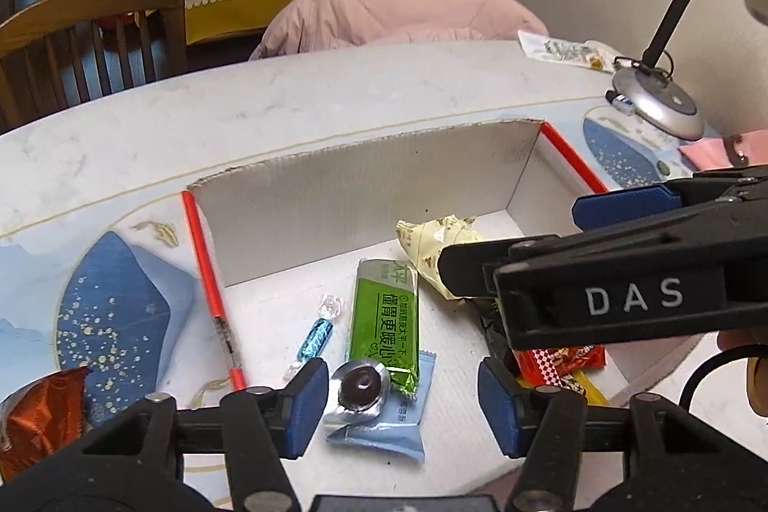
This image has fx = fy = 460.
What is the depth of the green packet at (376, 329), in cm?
30.7
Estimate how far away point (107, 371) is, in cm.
27.4
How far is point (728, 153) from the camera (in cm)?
58.4
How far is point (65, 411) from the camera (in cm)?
21.2
